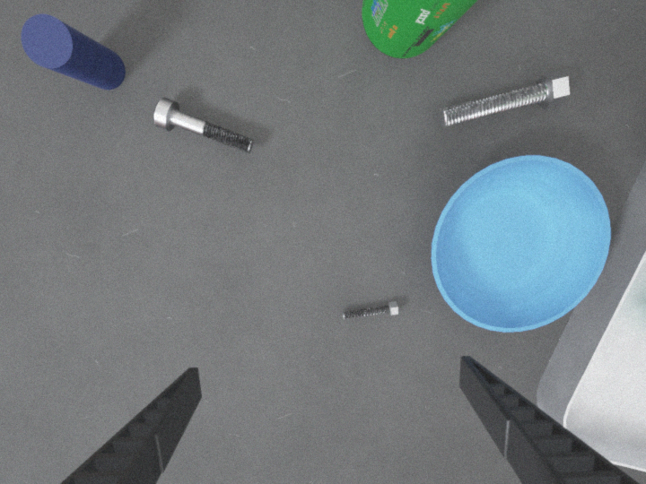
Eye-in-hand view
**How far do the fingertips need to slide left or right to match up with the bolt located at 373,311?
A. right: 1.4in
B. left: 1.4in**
A

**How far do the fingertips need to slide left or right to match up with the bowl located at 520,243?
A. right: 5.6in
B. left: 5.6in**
A

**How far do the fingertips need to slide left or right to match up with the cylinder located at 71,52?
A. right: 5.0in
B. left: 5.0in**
B

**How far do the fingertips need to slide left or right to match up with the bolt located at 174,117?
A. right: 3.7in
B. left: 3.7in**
B

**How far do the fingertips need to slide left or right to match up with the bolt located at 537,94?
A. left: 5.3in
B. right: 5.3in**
B

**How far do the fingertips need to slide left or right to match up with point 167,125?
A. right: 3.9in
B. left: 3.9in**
B

